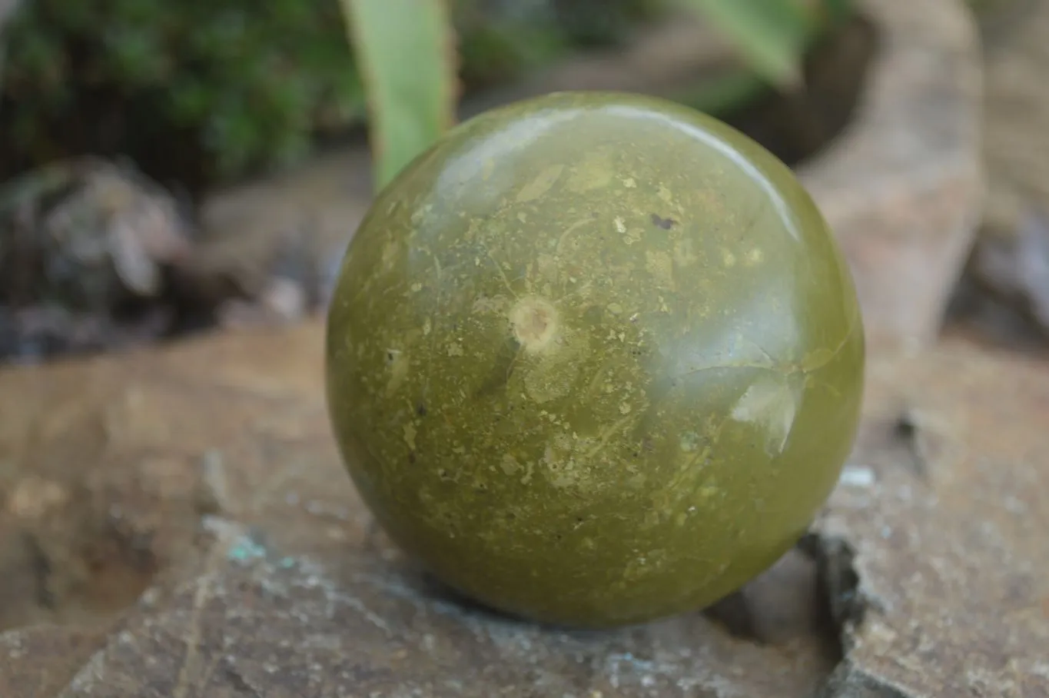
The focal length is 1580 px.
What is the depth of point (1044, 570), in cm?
23.3
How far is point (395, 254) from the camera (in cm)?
19.6
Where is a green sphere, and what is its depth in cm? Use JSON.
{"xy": [595, 361], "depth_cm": 18.5}
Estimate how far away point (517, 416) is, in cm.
18.7
